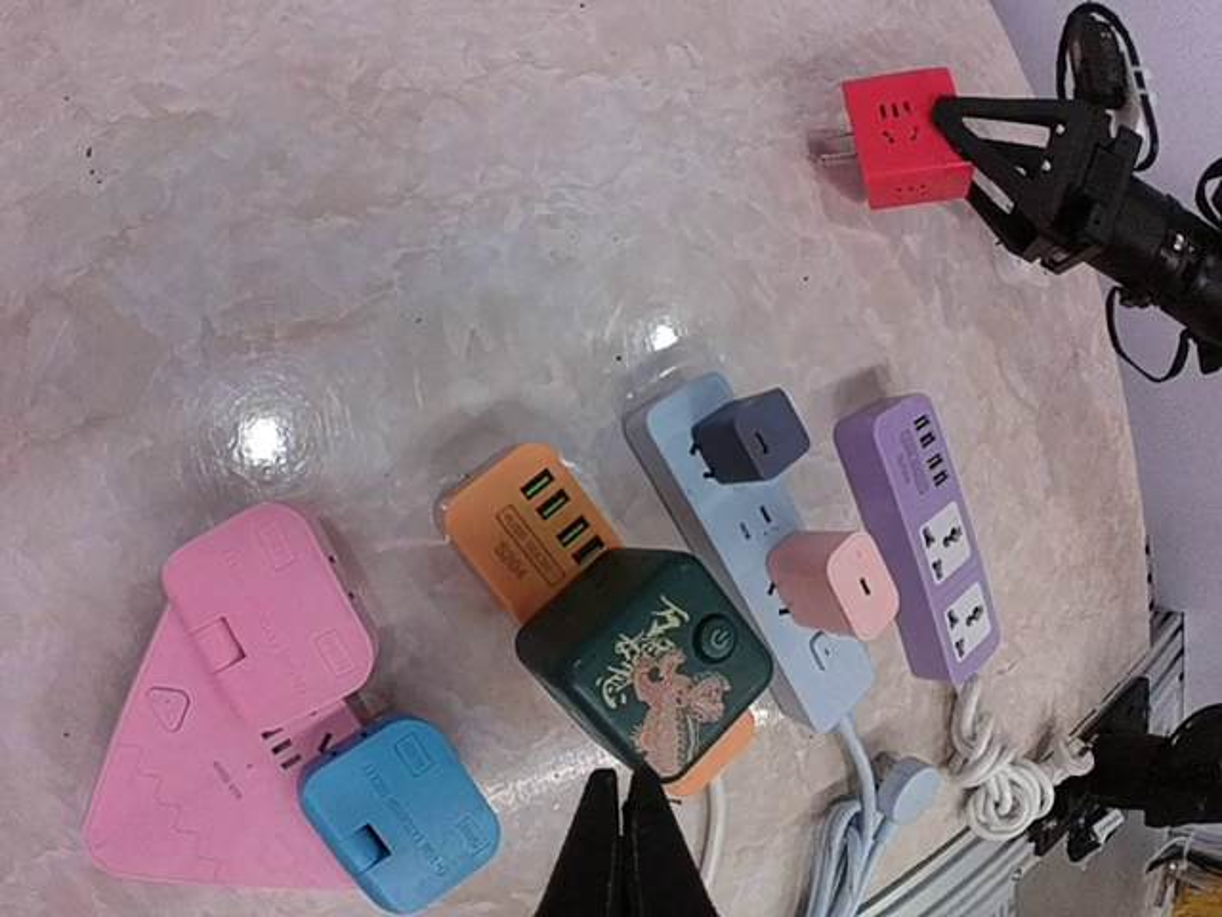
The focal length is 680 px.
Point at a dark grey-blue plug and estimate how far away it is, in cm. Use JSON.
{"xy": [753, 438], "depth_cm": 24.4}
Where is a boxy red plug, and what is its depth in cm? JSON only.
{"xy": [909, 163], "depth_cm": 28.8}
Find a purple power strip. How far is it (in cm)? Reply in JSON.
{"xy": [892, 449], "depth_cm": 31.1}
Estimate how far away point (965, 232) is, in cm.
39.7
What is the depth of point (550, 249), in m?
0.28
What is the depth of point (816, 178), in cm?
34.8
